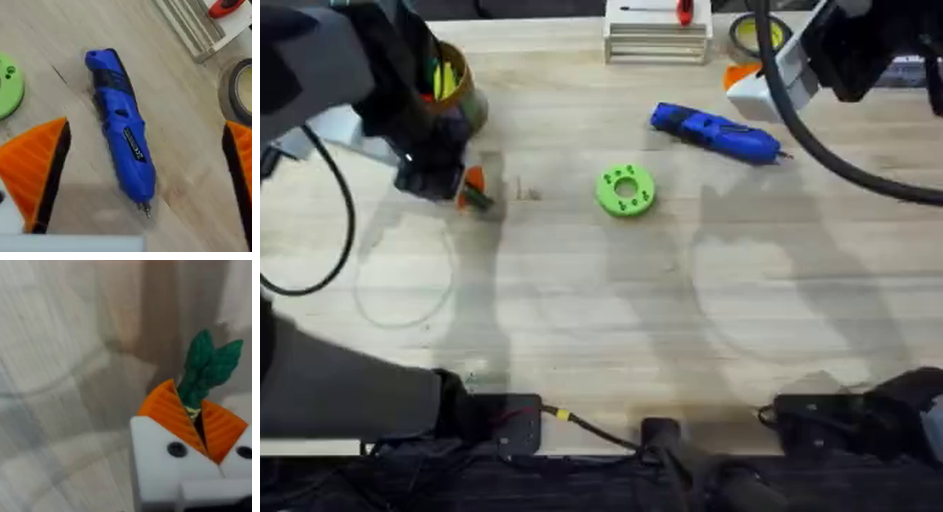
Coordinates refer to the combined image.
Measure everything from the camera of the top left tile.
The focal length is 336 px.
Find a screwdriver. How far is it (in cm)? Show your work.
Position in the image: (120, 130)
Edges: (99, 49), (150, 213)
Apparent span = √((150 - 99)² + (213 - 49)²) = 172 px
Physical span ≈ 22.6 cm
Depth = focal length · physical span / apparent span = 336 · 22.6 / 172 = 44.1 cm
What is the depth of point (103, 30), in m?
0.474
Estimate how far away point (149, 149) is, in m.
0.468
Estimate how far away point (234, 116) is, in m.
0.505
